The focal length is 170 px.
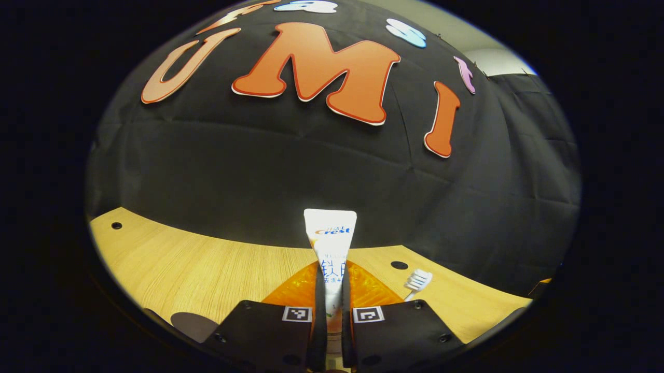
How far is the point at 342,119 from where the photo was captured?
349 millimetres

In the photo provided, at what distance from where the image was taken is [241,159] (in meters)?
0.31

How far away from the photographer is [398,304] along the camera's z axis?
0.207 ft

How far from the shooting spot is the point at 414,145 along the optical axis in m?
0.43

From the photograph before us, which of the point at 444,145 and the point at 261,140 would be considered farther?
the point at 444,145

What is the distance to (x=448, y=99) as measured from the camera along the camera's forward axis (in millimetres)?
401

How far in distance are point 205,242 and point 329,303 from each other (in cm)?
41.9

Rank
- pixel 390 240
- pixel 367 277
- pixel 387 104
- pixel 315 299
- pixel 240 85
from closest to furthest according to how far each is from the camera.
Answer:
1. pixel 315 299
2. pixel 367 277
3. pixel 240 85
4. pixel 387 104
5. pixel 390 240

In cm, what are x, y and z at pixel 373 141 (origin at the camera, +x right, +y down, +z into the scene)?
(10.3, -14.0, 38.8)

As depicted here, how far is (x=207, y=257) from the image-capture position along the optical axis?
27.6cm

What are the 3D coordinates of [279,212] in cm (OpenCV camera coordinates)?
(-12.8, 5.8, 38.7)

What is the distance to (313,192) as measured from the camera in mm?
393

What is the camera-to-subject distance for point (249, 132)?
0.30 meters

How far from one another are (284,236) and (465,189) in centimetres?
72.5

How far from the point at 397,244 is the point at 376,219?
0.18m

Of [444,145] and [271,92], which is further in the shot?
[444,145]

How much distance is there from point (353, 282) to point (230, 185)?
0.34 metres
